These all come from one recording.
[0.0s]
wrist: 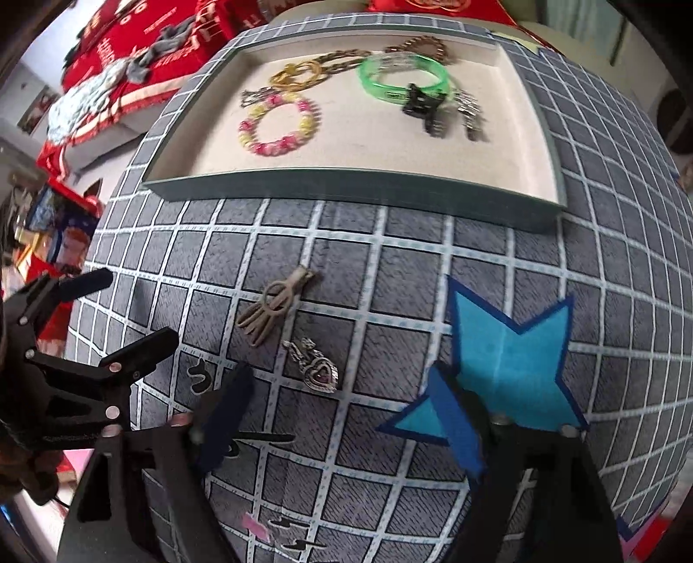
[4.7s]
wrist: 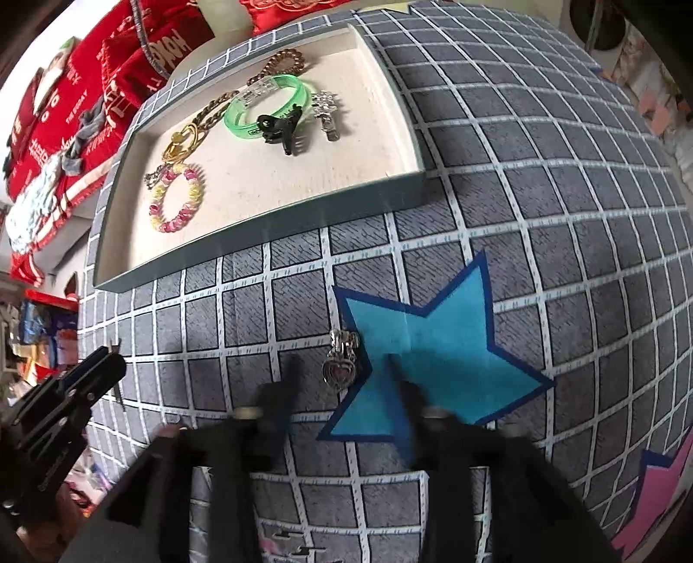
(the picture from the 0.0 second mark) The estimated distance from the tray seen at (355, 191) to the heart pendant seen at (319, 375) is 102mm.
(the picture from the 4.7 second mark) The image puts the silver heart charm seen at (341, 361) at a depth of 143mm.
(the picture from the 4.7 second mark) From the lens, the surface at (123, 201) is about 216mm away.
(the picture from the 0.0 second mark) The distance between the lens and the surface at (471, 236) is 137mm.
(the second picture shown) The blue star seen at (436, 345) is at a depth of 132mm.
